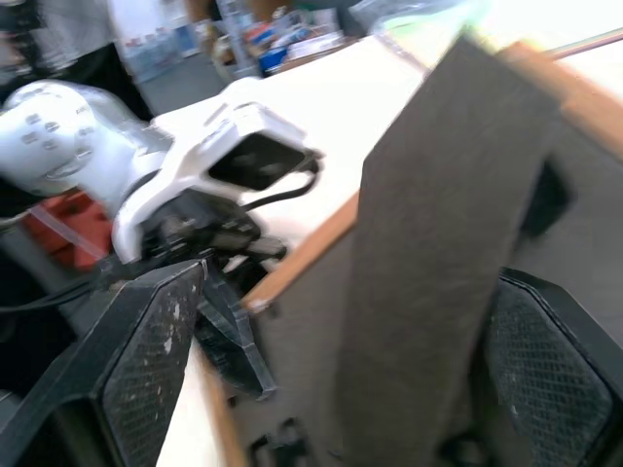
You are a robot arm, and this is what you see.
[request] Please verify whether the lens is less than 35 centimetres from point (x=280, y=340).
[reply] Yes.
[request] Depth reading at the fold-out stand at (x=428, y=243)?
[reply] Close to 9.2 centimetres.
[request] What depth does the camera see point (x=450, y=140) at?
[reply] The depth is 8.7 centimetres.
